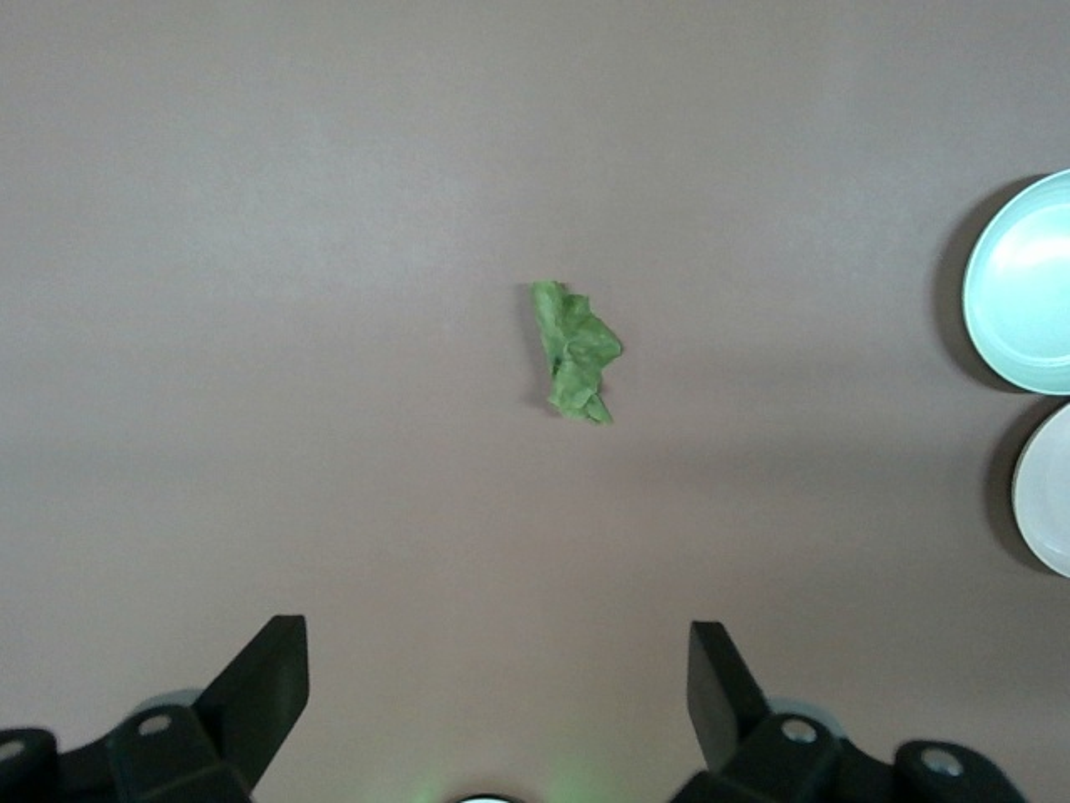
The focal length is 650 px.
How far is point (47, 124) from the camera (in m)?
0.588
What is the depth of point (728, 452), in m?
0.631
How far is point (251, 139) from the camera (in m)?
0.587
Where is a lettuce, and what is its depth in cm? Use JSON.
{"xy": [575, 352], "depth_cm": 60.0}
